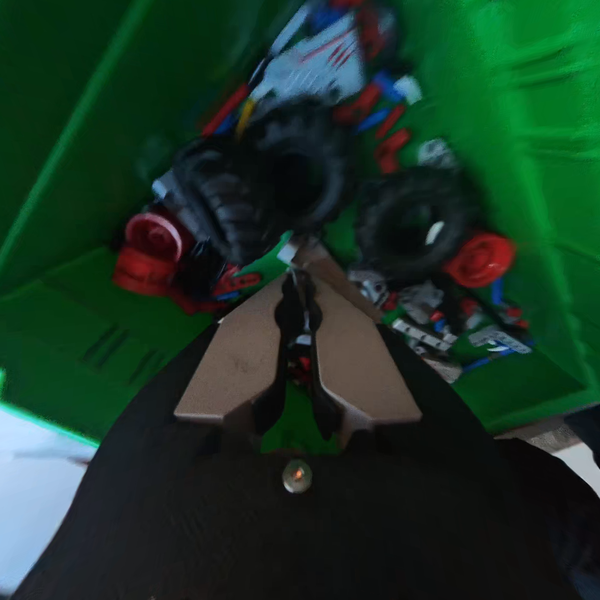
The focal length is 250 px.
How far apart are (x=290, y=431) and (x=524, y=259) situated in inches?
7.55

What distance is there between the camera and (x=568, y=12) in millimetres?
56

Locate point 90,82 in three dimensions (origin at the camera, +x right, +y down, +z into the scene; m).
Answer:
(-0.051, -0.053, 0.062)

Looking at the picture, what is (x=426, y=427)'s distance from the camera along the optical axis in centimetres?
6.2

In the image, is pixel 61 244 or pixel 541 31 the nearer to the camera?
pixel 541 31

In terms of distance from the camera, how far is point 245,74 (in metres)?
0.113

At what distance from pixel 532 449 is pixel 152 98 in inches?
16.28

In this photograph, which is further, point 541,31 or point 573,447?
point 573,447

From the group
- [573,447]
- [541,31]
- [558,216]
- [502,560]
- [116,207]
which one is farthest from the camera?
[573,447]

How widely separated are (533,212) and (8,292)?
0.227 metres

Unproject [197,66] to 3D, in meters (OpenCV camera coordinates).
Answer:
(-0.034, -0.079, 0.085)

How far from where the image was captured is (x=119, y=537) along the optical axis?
1.66 inches

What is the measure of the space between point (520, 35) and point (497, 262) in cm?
10.1

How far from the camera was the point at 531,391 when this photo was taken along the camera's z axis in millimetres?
186

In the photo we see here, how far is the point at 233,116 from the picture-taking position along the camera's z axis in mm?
123

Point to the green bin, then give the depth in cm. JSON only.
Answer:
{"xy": [81, 194], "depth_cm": 9.4}

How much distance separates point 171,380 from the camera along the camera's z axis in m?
0.073

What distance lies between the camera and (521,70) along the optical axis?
0.072 meters
